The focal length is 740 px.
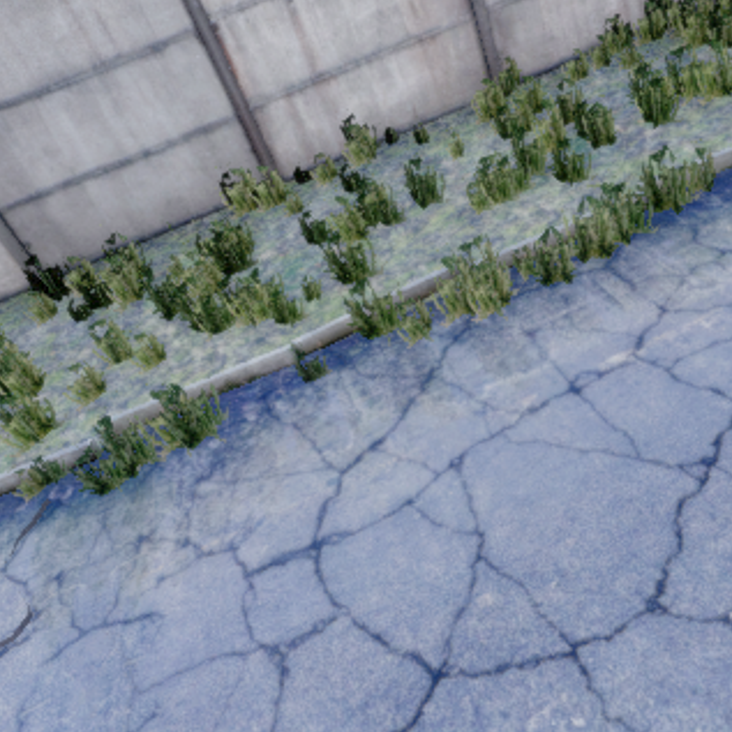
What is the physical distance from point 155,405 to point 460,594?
302 cm

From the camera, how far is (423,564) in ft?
12.5

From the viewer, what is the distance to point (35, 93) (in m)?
7.81

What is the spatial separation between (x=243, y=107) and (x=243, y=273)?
86.3 inches

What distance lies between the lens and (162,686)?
384cm

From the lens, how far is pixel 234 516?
4620 mm

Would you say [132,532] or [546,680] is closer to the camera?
[546,680]

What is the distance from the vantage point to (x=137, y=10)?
298 inches

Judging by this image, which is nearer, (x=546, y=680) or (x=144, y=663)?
(x=546, y=680)

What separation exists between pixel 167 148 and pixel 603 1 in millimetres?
5384

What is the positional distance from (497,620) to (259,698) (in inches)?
46.1

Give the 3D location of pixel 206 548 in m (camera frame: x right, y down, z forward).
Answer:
(-0.91, 1.06, 4.49)

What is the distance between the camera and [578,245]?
5189 mm

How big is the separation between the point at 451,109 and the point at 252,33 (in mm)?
2431

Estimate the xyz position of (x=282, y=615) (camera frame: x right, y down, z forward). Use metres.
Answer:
(-0.40, 1.27, 3.90)

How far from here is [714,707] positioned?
2.76 meters

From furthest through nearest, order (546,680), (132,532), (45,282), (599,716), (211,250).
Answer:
(45,282) → (211,250) → (132,532) → (546,680) → (599,716)

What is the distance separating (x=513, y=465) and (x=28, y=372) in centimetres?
459

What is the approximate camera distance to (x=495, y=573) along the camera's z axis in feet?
11.8

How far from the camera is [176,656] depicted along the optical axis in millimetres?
3955

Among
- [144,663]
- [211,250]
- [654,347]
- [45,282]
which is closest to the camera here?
[144,663]

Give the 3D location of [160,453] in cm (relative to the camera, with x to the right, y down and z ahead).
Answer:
(-140, 60, 536)

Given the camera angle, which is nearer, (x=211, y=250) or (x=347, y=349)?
(x=347, y=349)
